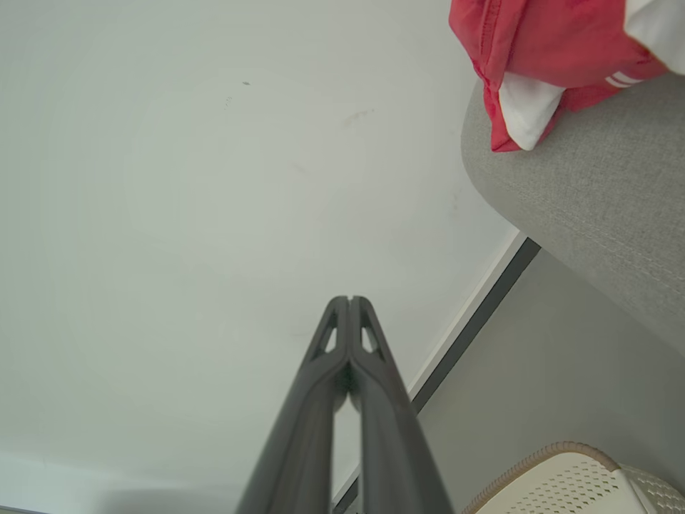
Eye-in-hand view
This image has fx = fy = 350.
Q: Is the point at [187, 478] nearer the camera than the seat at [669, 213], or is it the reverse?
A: seat at [669, 213]
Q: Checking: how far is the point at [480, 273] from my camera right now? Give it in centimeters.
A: 68.8
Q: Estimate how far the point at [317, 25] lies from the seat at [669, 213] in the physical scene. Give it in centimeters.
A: 48.3
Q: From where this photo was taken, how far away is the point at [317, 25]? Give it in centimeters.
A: 49.3
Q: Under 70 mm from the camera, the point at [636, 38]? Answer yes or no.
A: no
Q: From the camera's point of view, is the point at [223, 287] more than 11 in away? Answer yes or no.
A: yes
